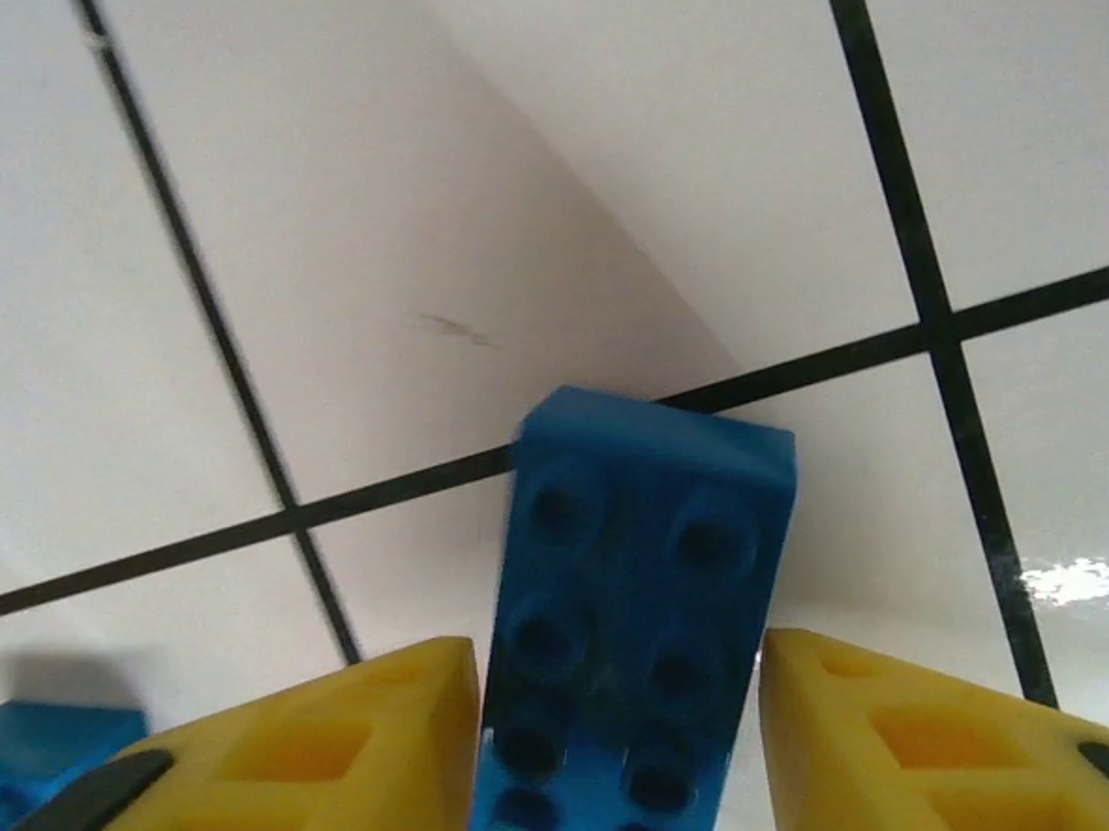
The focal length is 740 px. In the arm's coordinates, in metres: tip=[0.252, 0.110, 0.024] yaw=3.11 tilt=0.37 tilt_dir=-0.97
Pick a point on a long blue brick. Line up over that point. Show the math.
Long blue brick: at (638, 561)
Where the gripper would land: (616, 673)
Gap right in the image ≈ 0.005 m
Gap up in the image ≈ 0.019 m
Image right, in the arm's axes = (cos(yaw), sin(yaw)) = (cos(3.11), sin(3.11)) = (-1.000, 0.032)
Image up, in the arm's axes = (-sin(yaw), cos(yaw)) = (-0.032, -1.000)
Move = gap right * image right + gap up * image up = 0.005 * (-1.000, 0.032) + 0.019 * (-0.032, -1.000) = (-0.006, -0.019) m
New position = tip + move = (0.252, 0.110) + (-0.006, -0.019) = (0.246, 0.091) m
Distance to move = sqrt((-0.006)^2 + (-0.019)^2) = 0.01992 m
Lined up before moving (within 0.02 m)? 0.01992 < 0.02, so yes
